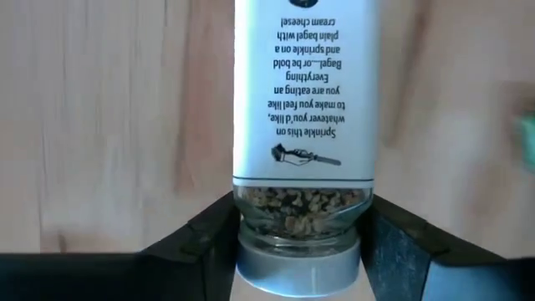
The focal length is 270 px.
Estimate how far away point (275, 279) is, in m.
0.078
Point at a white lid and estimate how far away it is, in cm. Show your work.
Location: (298, 277)
Opposite edges: (237, 269), (358, 268)
Size in pixels = √((358 - 237)² + (269 - 268)²) = 121 px
True size ≈ 3.7 cm
Distance = focal length · true size / size in pixels = 270 · 3.7 / 121 = 8.3 cm
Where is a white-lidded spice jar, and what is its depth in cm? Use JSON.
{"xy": [307, 42], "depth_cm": 7.3}
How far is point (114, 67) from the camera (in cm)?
11.7
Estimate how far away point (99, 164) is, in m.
0.125
